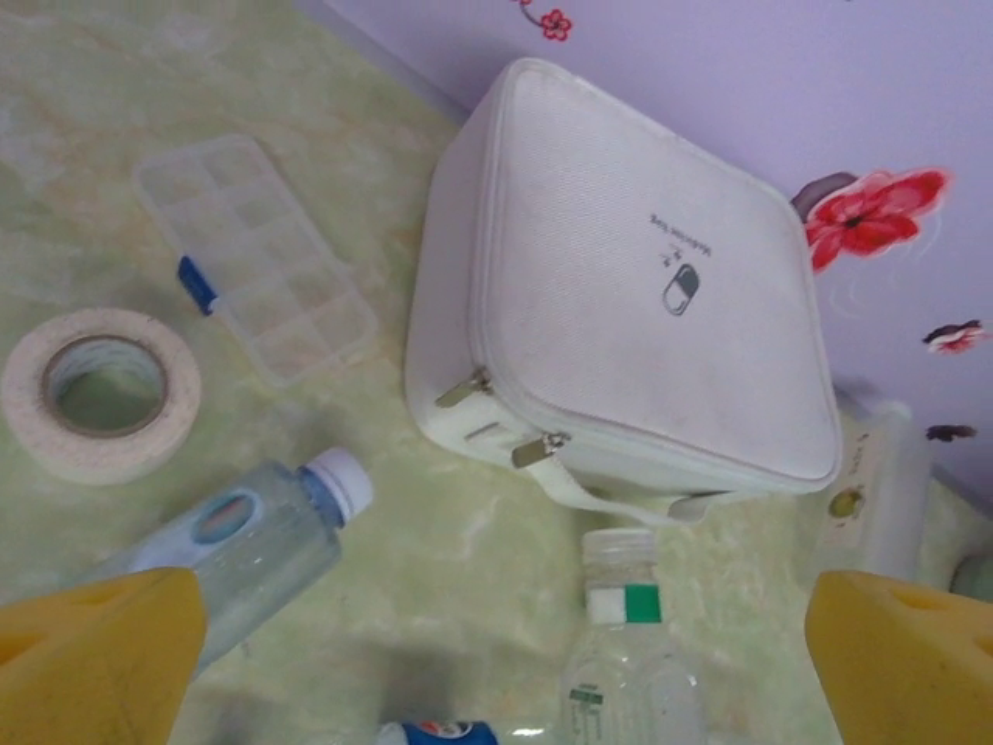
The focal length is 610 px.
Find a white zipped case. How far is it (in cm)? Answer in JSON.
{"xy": [621, 295], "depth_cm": 31.7}
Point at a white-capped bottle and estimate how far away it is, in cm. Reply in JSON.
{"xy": [629, 661], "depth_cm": 29.8}
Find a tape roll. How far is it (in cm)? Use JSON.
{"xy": [100, 398], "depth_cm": 26.4}
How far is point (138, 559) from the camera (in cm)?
23.0
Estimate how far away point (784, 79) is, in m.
0.378
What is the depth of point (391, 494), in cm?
31.7
